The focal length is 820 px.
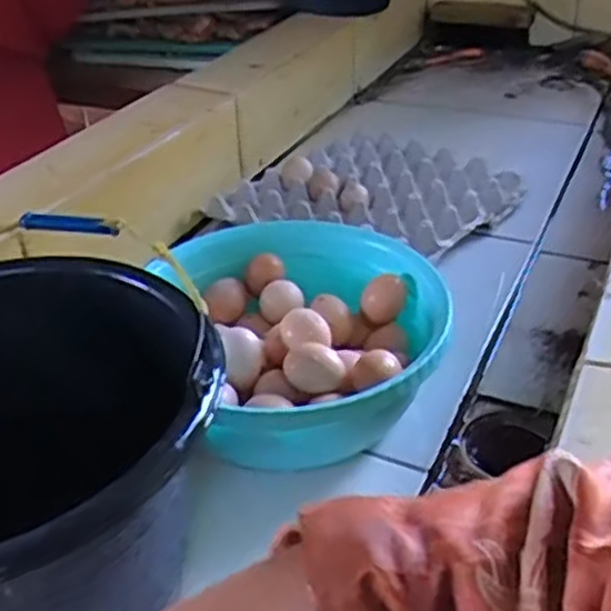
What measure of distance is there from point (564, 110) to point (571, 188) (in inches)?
8.33

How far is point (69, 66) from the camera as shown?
1504mm

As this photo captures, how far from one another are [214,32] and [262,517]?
99.2 cm

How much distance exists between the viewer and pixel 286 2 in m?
1.371

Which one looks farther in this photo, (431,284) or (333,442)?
(431,284)

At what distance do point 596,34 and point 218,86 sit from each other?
820 millimetres

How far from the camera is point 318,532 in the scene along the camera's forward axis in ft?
0.999

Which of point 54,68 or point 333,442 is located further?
point 54,68

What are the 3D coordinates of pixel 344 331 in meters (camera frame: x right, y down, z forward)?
(0.037, 0.024, 0.769)

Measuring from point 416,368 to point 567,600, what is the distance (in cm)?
36.7

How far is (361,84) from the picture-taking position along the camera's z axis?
1.356 m

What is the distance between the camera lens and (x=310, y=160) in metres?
1.046

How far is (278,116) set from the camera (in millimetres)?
1139

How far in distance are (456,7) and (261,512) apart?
122.6 cm

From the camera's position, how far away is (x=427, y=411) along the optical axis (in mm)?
810

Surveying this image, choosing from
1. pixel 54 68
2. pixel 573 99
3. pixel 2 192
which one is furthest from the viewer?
pixel 54 68

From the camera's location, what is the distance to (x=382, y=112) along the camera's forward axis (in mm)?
1385

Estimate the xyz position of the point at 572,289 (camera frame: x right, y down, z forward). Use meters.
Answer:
(0.299, -0.019, 0.922)

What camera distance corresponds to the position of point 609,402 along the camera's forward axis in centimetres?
52.1

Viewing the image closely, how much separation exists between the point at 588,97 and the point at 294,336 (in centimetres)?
90.1

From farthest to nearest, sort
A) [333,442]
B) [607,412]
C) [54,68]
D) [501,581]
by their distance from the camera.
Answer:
[54,68] > [333,442] > [607,412] > [501,581]

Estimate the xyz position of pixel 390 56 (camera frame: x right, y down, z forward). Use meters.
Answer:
(0.150, -0.439, 1.413)

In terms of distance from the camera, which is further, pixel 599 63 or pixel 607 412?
pixel 599 63
